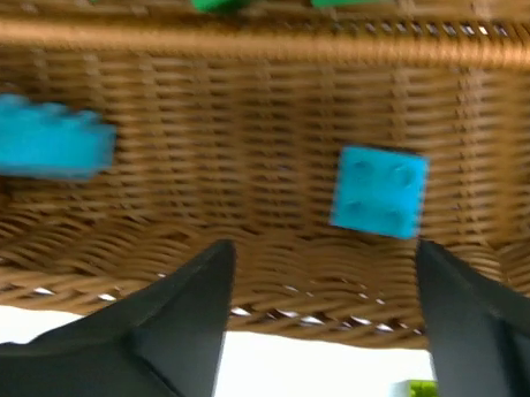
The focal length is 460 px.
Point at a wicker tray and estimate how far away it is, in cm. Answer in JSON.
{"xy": [527, 63], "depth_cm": 12.5}
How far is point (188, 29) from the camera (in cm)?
13.7
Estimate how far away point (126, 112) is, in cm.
20.4
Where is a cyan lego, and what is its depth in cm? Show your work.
Pixel: (381, 184)
Edges: (337, 185), (423, 198)
Apparent size = √((423 - 337)² + (198 - 185)²) = 87 px
Real size ≈ 3.4 cm
Depth = focal length · real size / apparent size = 460 · 3.4 / 87 = 18.0 cm
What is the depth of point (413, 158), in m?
0.173
